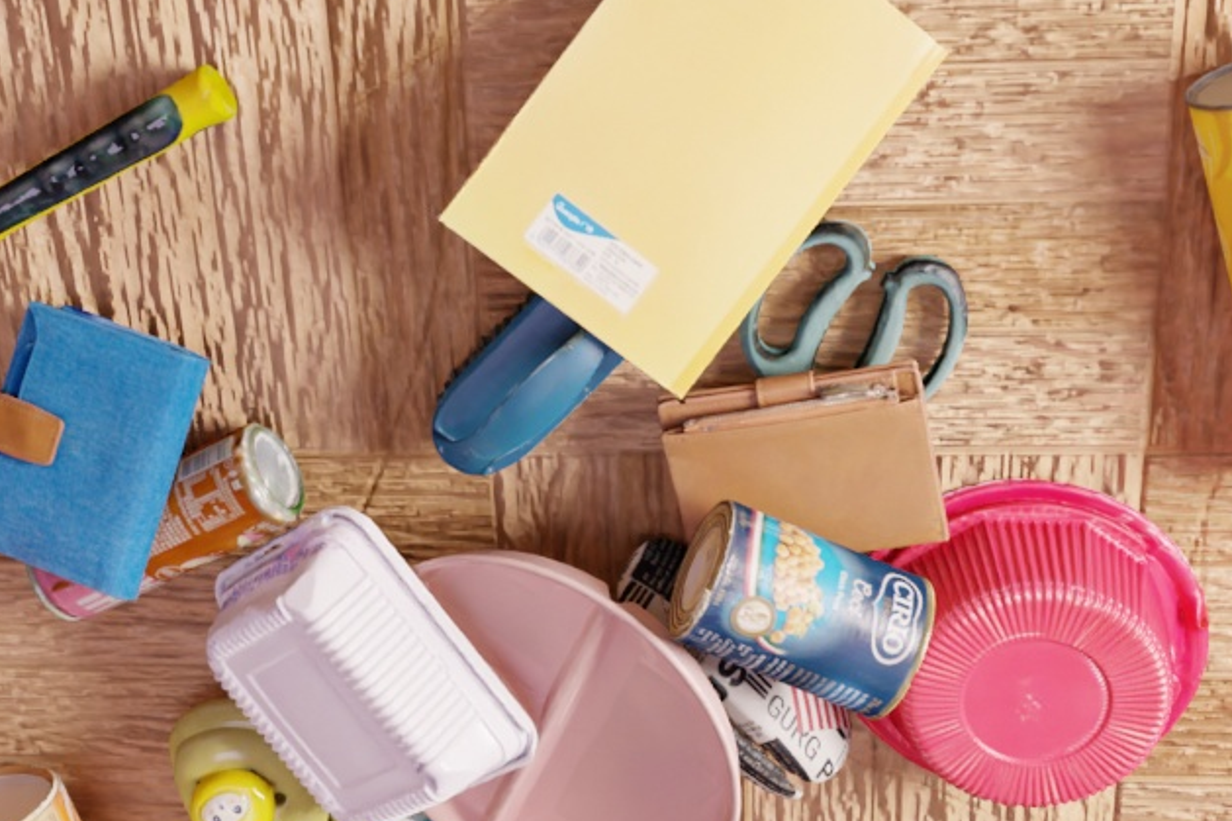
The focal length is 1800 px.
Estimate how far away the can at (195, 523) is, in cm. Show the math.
Edge pixels: (35, 593), (296, 461)
Actual size across the line of sight ≈ 15.5 cm
Size in pixels = √((296 − 35)² + (593 − 461)²) = 292 px
Depth = focal length × actual size ÷ size in pixels = 1800 × 15.5 ÷ 292 = 95.5 cm
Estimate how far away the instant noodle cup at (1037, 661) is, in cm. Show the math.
Edge pixels: (868, 721), (1177, 721)
Actual size across the line of sight ≈ 16.0 cm
Size in pixels = 1177 − 868 = 309 px
Depth = focal length × actual size ÷ size in pixels = 1800 × 16.0 ÷ 309 = 93.2 cm
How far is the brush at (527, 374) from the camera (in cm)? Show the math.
Edge pixels: (445, 463), (580, 327)
Actual size across the line of sight ≈ 9.5 cm
Size in pixels = √((580 − 445)² + (463 − 327)²) = 192 px
Depth = focal length × actual size ÷ size in pixels = 1800 × 9.5 ÷ 192 = 89.1 cm
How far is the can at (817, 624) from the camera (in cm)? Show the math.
Edge pixels: (682, 563), (923, 656)
Actual size across the line of sight ≈ 12.7 cm
Size in pixels = √((923 − 682)² + (656 − 563)²) = 258 px
Depth = focal length × actual size ÷ size in pixels = 1800 × 12.7 ÷ 258 = 88.6 cm
